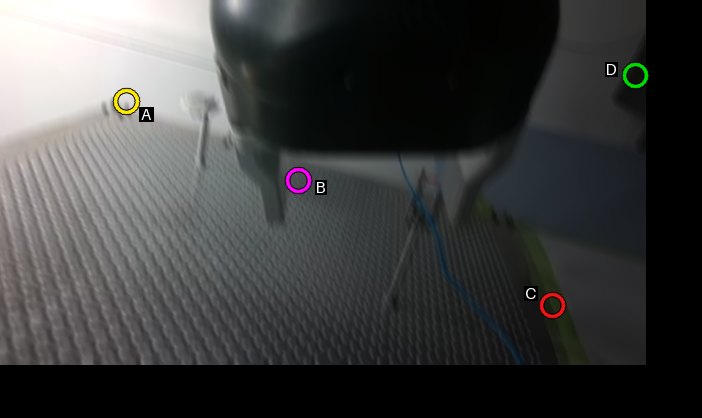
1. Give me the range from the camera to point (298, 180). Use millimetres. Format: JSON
{"answer_mm": 823}
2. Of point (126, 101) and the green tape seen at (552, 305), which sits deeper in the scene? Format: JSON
{"answer": "point (126, 101)"}
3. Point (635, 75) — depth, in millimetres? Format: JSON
{"answer_mm": 1331}
